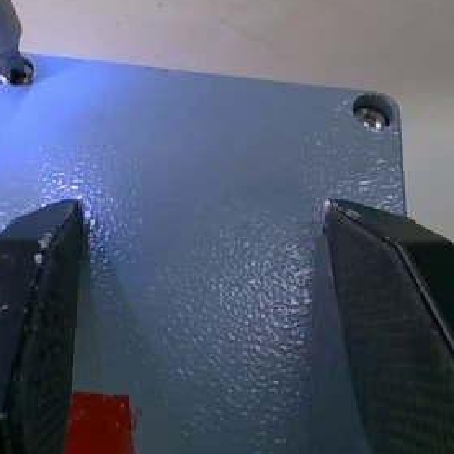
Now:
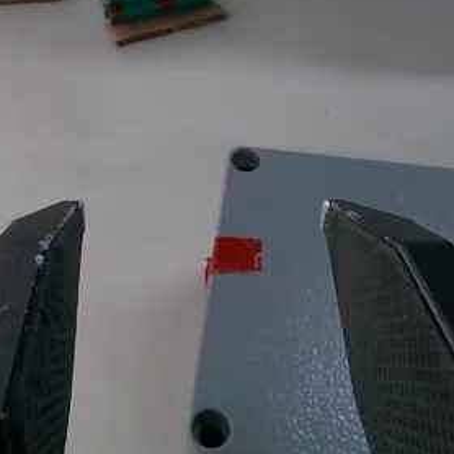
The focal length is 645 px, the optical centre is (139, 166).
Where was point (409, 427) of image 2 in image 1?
on the gripper
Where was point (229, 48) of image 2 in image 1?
out of view
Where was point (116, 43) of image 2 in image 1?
out of view
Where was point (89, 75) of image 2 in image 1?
out of view
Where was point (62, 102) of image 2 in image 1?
out of view
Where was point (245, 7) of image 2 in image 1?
out of view
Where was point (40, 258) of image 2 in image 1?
on the gripper
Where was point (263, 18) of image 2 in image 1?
out of view
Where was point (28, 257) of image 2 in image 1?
on the gripper
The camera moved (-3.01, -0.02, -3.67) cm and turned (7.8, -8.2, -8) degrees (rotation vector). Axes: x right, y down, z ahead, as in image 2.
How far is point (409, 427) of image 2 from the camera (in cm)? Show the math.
Same point in image 1: it moves with the camera, so can't triangulate
Estimated depth ≈ 6.9 cm
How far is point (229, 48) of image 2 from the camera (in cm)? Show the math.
Same point in image 1: out of view, so can't triangulate
Estimated depth ≈ 27.4 cm
